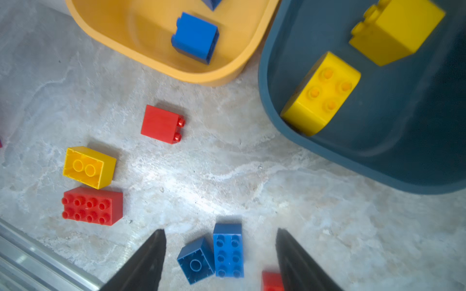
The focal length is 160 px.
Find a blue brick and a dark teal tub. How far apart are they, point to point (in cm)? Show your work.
Blue brick: at (227, 232), depth ≈ 17.7 cm
Dark teal tub: at (394, 134), depth ≈ 16.0 cm
Gap in the image plane ≈ 19.0 cm
Depth gap = 17.7 - 16.0 = 1.7 cm
Distance = √(gap in the image plane² + depth gap²) = √(19.0² + 1.7²) = 19.1 cm
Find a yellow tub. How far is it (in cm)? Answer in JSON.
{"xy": [133, 25], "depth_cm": 18.1}
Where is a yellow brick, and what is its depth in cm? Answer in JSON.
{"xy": [327, 85], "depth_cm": 13.1}
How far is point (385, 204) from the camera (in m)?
0.17
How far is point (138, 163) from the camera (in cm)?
20.2
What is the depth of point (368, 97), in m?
0.16
